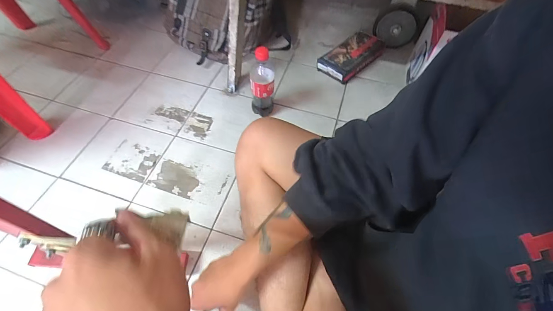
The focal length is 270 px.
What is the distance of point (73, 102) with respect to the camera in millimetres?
754

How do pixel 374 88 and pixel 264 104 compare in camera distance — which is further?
pixel 374 88

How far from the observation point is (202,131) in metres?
0.72

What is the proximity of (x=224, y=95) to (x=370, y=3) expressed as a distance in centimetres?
63.3

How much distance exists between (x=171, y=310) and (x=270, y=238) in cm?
23.6

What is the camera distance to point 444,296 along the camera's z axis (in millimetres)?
290

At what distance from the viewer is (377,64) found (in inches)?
34.73

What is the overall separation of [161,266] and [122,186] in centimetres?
52.5

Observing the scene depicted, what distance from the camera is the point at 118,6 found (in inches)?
32.59

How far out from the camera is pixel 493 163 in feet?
0.78

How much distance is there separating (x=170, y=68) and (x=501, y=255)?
33.62 inches

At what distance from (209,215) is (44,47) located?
74.7 cm

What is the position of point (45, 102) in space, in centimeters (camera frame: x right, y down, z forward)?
(-62.2, -14.4, 74.0)

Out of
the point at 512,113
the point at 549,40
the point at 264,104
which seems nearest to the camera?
the point at 549,40

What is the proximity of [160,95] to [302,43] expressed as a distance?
50.0 cm

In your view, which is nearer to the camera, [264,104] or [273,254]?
[273,254]

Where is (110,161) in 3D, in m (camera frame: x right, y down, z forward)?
(-0.398, 0.015, 0.657)

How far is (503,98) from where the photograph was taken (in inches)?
8.48

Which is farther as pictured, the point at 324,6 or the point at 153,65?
the point at 324,6

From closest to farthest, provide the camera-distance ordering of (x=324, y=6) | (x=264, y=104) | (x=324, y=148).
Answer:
(x=324, y=148) → (x=264, y=104) → (x=324, y=6)

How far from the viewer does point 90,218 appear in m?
0.58

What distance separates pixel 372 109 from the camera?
777mm

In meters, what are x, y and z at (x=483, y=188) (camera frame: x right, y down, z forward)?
(0.190, 0.031, 0.252)
